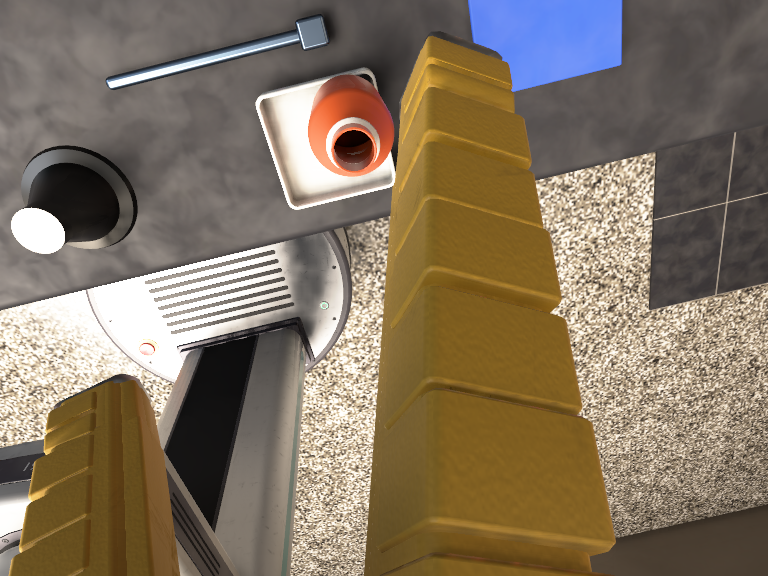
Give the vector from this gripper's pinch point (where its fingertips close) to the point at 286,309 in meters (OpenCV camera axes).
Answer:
(-0.210, 0.034, 0.998)

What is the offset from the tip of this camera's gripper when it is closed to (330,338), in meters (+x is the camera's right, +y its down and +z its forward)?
(-0.116, 0.104, 1.045)

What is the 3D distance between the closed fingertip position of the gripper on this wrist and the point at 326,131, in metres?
0.199

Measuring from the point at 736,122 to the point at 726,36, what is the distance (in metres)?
0.077

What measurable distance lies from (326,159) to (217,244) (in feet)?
0.629

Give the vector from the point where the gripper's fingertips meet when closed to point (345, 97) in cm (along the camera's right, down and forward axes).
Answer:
(-1.5, -13.0, 16.7)

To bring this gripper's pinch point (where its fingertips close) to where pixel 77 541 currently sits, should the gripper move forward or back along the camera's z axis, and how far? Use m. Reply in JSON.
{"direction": "back", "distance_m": 0.048}

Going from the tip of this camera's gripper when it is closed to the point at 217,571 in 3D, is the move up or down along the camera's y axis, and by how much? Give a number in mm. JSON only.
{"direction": "down", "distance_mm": 305}

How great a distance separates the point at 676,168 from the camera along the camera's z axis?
131.7 cm

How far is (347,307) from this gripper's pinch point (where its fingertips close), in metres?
1.014

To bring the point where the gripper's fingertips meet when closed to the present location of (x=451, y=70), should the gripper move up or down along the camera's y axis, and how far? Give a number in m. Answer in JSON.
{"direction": "up", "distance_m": 0.051}

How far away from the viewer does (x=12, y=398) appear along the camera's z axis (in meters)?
1.481

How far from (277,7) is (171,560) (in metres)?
0.388

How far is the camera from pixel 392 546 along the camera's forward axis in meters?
0.047

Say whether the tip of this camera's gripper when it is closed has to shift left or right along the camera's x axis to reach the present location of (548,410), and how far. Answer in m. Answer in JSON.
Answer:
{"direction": "right", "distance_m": 0.024}

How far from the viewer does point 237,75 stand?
400 mm

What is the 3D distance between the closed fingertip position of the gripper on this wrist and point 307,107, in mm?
321

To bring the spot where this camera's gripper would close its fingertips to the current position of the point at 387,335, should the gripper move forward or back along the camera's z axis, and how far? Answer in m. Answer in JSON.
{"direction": "back", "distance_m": 0.072}

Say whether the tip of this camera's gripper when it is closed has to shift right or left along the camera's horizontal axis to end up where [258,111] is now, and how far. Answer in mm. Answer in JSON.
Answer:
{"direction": "left", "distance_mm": 89}

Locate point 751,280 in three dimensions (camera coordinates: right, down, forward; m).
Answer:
(1.093, -0.022, 1.508)
